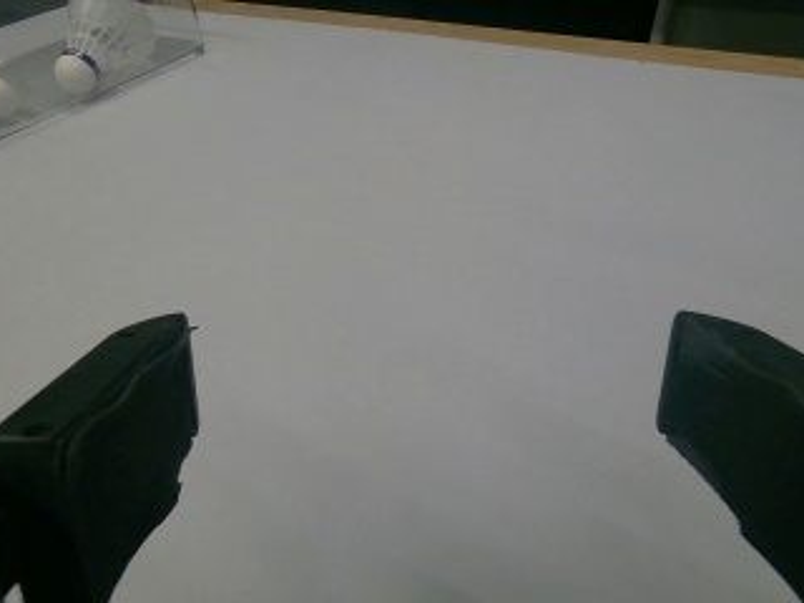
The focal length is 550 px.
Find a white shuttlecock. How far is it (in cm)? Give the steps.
Location: (109, 33)
Opposite edges: (69, 47), (154, 47)
Size in pixels = 154 − 69 = 85 px
Real size ≈ 6.4 cm
Distance from the camera = focal length × real size / size in pixels = 550 × 6.4 / 85 = 41.4 cm
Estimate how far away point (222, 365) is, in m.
0.193
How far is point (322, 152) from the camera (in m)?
0.308
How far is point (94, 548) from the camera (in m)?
0.062
